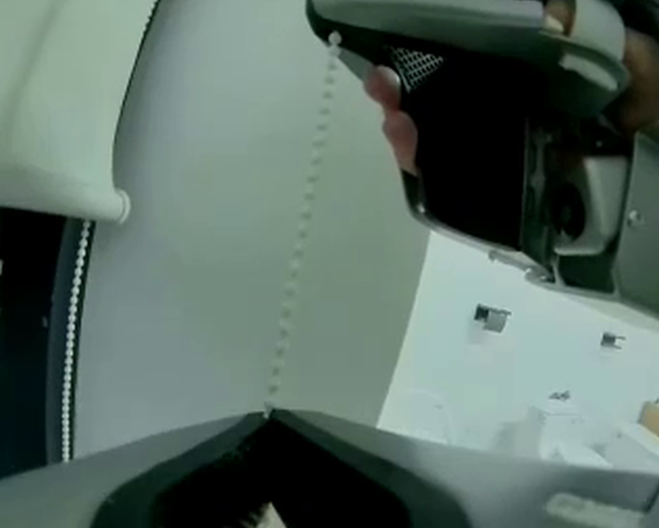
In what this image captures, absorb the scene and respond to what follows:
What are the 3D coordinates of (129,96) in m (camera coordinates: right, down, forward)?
(-0.139, -0.125, 0.180)

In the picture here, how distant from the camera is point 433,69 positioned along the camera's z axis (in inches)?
4.23

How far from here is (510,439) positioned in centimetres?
179.5

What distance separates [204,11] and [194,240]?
176 mm

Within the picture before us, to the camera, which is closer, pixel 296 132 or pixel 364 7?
pixel 364 7

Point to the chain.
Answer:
[300,246]

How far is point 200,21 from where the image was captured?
184mm

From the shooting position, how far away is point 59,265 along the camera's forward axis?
139mm

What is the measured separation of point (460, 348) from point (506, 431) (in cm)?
68.5

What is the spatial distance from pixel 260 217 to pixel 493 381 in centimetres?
200.2

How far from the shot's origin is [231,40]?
18.8cm

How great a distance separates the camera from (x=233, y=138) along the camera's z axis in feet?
0.632

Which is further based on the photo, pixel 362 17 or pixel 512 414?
pixel 512 414

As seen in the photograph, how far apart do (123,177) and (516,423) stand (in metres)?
2.339

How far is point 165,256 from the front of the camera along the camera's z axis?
19.3 centimetres

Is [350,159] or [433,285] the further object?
[433,285]

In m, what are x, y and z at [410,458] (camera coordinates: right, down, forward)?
(0.024, 0.051, 0.078)

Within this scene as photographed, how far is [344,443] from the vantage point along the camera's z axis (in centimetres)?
8.5
